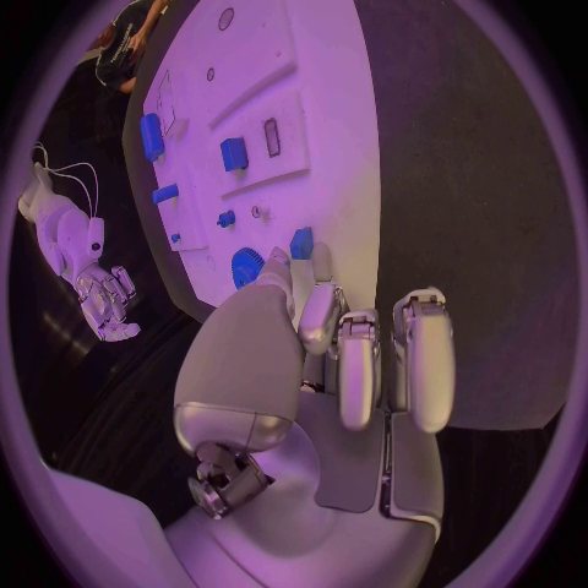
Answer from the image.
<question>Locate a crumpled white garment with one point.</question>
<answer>I can't answer that: there isn't a crumpled white garment in the photo.</answer>
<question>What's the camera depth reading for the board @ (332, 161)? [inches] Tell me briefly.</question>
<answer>Approximately 4.2 inches.</answer>
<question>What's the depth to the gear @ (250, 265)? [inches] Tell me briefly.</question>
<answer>Approximately 7.3 inches.</answer>
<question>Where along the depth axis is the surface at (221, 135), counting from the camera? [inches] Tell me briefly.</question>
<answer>5.1 inches from the camera.</answer>
